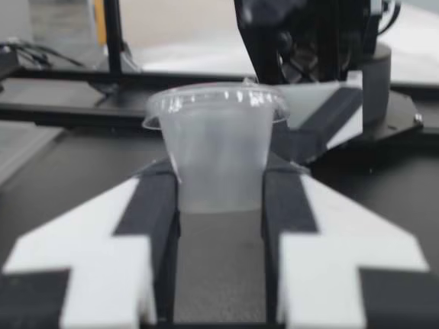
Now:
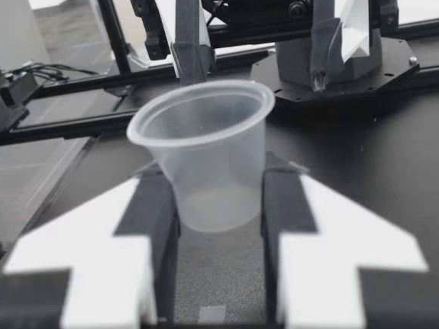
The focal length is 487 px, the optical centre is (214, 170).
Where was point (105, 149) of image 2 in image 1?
[79, 144]
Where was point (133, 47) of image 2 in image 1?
[129, 47]
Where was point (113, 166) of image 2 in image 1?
[84, 163]
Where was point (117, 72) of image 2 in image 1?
[107, 69]
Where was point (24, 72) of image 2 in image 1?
[7, 47]
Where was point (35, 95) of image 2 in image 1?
[14, 73]
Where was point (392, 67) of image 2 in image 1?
[395, 120]
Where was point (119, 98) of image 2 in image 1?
[103, 96]
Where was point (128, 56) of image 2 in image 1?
[122, 54]
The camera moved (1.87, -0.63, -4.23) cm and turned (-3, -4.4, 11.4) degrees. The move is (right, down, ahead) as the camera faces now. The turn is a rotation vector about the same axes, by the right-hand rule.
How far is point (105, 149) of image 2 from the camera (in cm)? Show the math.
In image 1: (79, 144)
Lens distortion: small
Without the rotation = (79, 144) rotated by (3, 4.4, -11.4) degrees = (113, 142)
Shift in x = 113 - 105 = 8 px, too small to triangulate
Depth ~ 62.1 cm
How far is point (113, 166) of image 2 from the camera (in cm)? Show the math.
In image 1: (84, 163)
Lens distortion: small
Without the rotation = (84, 163) rotated by (3, 4.4, -11.4) degrees = (122, 160)
Shift in x = 122 - 113 = 9 px, too small to triangulate
Depth ~ 57.5 cm
